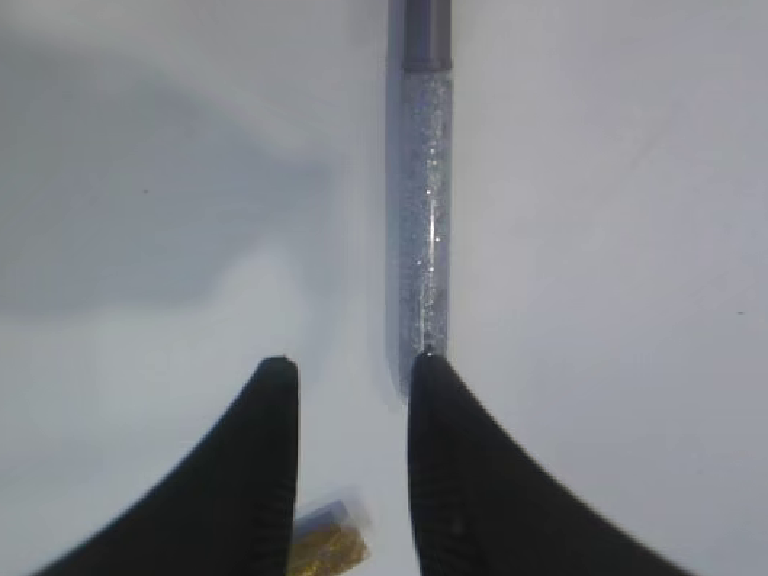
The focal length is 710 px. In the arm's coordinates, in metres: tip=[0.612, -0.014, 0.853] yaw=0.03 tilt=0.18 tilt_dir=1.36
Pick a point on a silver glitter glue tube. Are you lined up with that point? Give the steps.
Silver glitter glue tube: at (423, 158)
Spot straight below the gripper: (338, 273)
Offset right in the picture ≈ 0.023 m
Offset up in the picture ≈ 0.033 m
Picture right, in the arm's axes = (cos(yaw), sin(yaw)) = (cos(0.03), sin(0.03)) = (1.000, 0.030)
Picture up, in the arm's axes = (-sin(yaw), cos(yaw)) = (-0.030, 1.000)
Move = offset right × picture right + offset up × picture up = 0.023 × (1.000, 0.030) + 0.033 × (-0.030, 1.000) = (0.022, 0.034) m
Target = tip + move = (0.612, -0.014) + (0.022, 0.034) = (0.634, 0.020) m
Length of the move = √(0.022² + 0.034²) = 0.040 m
Lined up (within 0.02 m)? 0.040 ≥ 0.02, so no
